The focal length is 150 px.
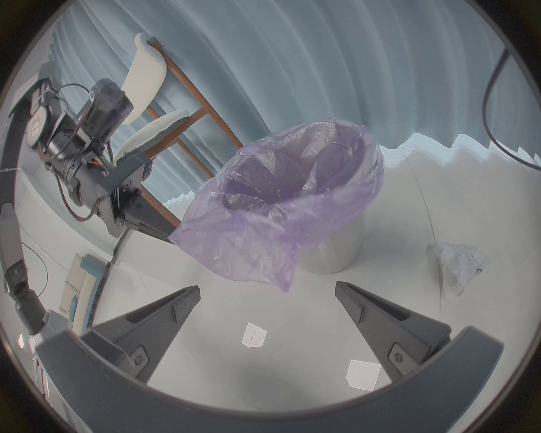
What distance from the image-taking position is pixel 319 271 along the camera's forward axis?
0.291 m

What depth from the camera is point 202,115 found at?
1.447ft

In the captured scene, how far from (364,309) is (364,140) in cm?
14.9

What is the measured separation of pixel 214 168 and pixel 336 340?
0.883m

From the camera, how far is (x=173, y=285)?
1.772 feet

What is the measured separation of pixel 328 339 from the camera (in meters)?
0.206

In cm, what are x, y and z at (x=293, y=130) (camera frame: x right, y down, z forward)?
(3.9, -14.2, 22.0)

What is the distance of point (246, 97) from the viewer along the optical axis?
46.0 centimetres

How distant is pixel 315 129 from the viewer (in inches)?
8.05

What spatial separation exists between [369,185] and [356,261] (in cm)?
24.0

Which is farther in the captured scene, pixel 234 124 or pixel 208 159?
pixel 208 159

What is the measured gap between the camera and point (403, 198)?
295 mm

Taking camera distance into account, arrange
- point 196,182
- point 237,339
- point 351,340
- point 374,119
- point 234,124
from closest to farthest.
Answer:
1. point 351,340
2. point 237,339
3. point 374,119
4. point 234,124
5. point 196,182

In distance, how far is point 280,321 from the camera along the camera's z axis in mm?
270

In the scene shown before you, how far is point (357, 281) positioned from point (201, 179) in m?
0.905

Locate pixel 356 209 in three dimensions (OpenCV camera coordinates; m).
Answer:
(0.074, -0.006, 0.113)

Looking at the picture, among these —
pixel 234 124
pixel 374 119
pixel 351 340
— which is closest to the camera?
pixel 351 340

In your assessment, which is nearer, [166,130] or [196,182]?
[166,130]

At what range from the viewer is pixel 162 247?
78.6 centimetres

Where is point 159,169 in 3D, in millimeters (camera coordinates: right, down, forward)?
(-760, -318, 824)

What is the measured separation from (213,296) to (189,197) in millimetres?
806

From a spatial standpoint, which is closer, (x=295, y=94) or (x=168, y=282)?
(x=295, y=94)

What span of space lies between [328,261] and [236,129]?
0.545 metres
